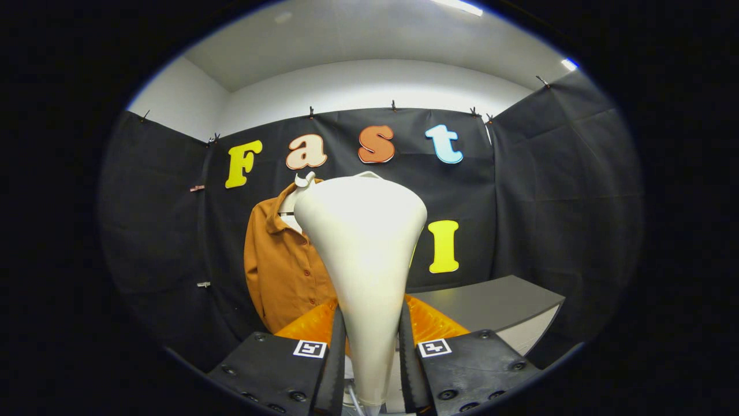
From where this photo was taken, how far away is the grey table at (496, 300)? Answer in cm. 40.0
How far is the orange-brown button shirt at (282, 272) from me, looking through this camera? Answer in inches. 18.6
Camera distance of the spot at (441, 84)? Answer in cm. 99.6
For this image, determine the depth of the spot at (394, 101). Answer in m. 0.967
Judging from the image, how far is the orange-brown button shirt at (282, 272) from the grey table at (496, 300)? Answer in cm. 62.0
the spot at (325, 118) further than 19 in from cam Yes.
